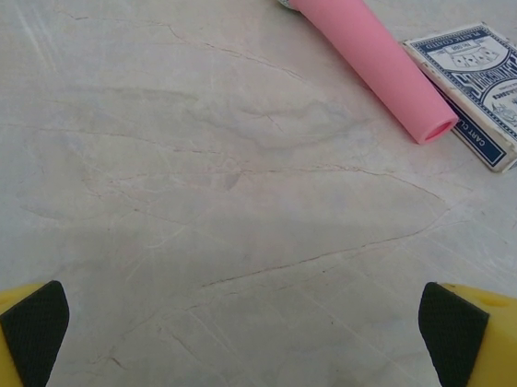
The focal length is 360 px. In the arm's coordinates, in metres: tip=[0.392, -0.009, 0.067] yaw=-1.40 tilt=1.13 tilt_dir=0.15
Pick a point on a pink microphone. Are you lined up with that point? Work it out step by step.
Pink microphone: pixel (356, 37)
Where the gripper would land if lowered vertically: (238, 349)
Offset right in the image ≈ 0.067 m
Offset up in the image ≈ 0.155 m
Image right, in the arm's axes = (cos(yaw), sin(yaw)) = (cos(-1.40), sin(-1.40)) = (0.170, -0.985)
Image up, in the arm's axes = (-sin(yaw), cos(yaw)) = (0.985, 0.170)
Move = offset right * image right + offset up * image up = 0.067 * (0.170, -0.985) + 0.155 * (0.985, 0.170) = (0.164, -0.040) m
Goal = tip + move = (0.392, -0.009) + (0.164, -0.040) = (0.556, -0.049) m
Length of the move = sqrt(0.164^2 + (-0.040)^2) = 0.169 m
Lined up (within 0.02 m)? 0.169 >= 0.02, so no
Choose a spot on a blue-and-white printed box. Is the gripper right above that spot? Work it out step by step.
Blue-and-white printed box: pixel (489, 92)
Where the gripper would land if lowered vertically: (238, 349)
Offset right in the image ≈ 0.133 m
Offset up in the image ≈ 0.116 m
Image right, in the arm's axes = (cos(yaw), sin(yaw)) = (cos(-1.40), sin(-1.40)) = (0.170, -0.985)
Image up, in the arm's axes = (-sin(yaw), cos(yaw)) = (0.985, 0.170)
Move = offset right * image right + offset up * image up = 0.133 * (0.170, -0.985) + 0.116 * (0.985, 0.170) = (0.137, -0.111) m
Goal = tip + move = (0.392, -0.009) + (0.137, -0.111) = (0.529, -0.120) m
Length of the move = sqrt(0.137^2 + (-0.111)^2) = 0.176 m
Lined up (within 0.02 m)? 0.176 >= 0.02, so no
